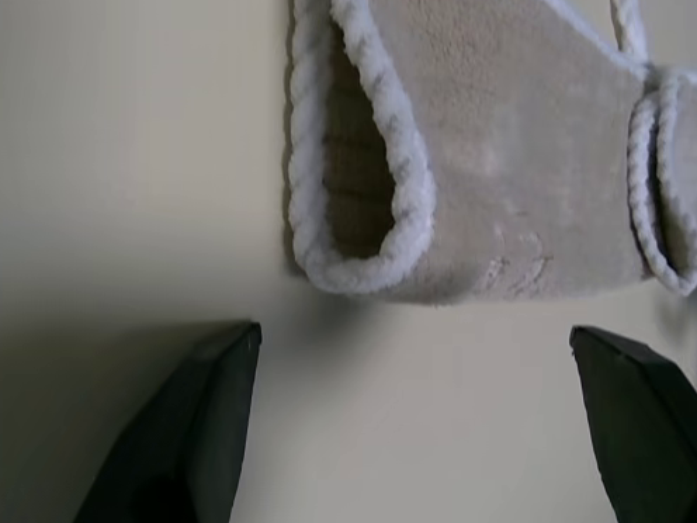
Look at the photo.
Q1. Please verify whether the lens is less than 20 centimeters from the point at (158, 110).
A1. Yes

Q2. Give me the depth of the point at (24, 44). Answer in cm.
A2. Approximately 9.7 centimeters.

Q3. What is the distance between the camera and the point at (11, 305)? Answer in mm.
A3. It's roughly 96 millimeters from the lens.

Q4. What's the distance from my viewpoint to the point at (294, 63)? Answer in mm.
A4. About 128 millimeters from the camera.

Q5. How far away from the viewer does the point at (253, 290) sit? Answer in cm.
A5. It's 13.0 centimeters away.

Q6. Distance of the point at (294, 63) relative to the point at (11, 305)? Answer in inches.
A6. It comes to 3.1 inches.

